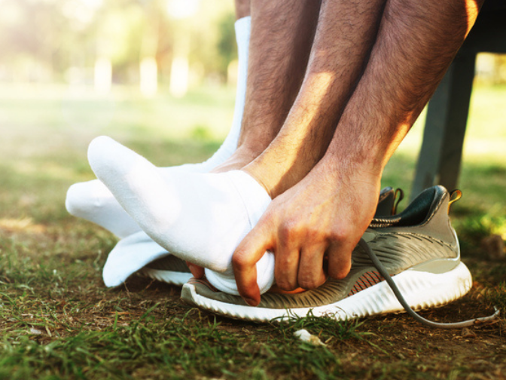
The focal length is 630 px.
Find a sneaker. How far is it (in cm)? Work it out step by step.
Position in the image: (364, 286)
Edge pixels: (190, 303), (459, 248)
Span in pixels = sqrt((459 - 190)^2 + (303 - 248)^2) = 275 px
Actual span: about 27.1 cm
Depth = focal length * actual span / span in pixels = 630 * 27.1 / 275 = 62.1 cm
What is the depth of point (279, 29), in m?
0.720
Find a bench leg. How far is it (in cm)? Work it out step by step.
Position in the image: (446, 124)
Edge pixels: (416, 194), (465, 44)
Span in pixels = sqrt((465 - 416)^2 + (194 - 44)^2) = 158 px
Actual span: about 24.4 cm
Depth = focal length * actual span / span in pixels = 630 * 24.4 / 158 = 97.3 cm
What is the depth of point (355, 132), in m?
0.588
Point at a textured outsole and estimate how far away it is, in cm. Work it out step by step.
Position in the image: (360, 301)
Edge pixels: (183, 298), (469, 287)
Span in pixels = sqrt((469 - 183)^2 + (298 - 287)^2) = 286 px
Actual span: about 27.4 cm
Depth = focal length * actual span / span in pixels = 630 * 27.4 / 286 = 60.4 cm
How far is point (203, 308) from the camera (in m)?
0.592
